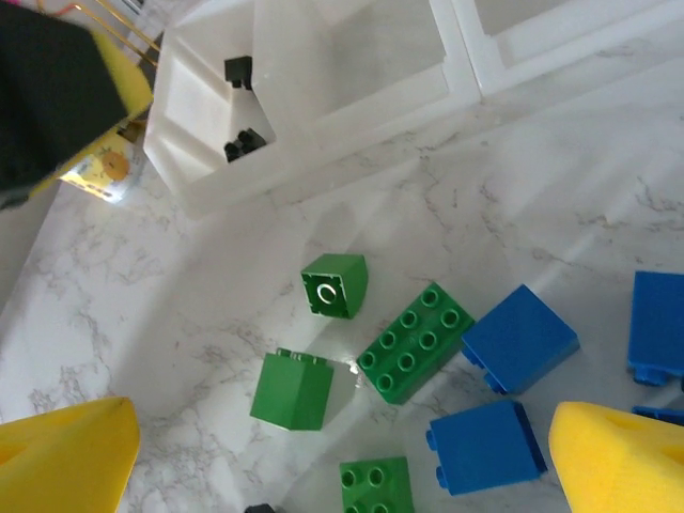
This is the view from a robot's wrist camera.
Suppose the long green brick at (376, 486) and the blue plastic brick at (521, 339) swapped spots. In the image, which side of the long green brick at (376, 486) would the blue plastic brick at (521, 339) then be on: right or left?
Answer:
left
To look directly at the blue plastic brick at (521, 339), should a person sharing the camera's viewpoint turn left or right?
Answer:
right
